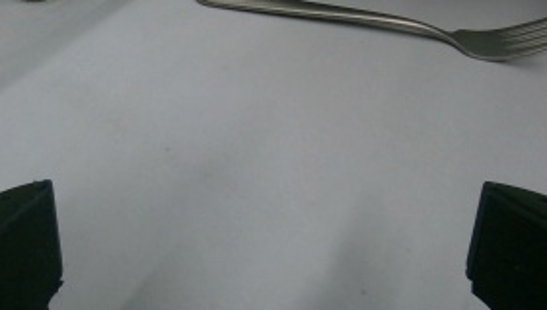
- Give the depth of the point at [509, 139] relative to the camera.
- 0.193 meters.
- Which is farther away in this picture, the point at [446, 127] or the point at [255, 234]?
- The point at [446, 127].
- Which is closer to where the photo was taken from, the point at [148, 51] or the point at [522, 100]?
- The point at [148, 51].
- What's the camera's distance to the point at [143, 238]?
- 0.129 meters.
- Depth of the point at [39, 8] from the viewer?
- 0.184 meters.
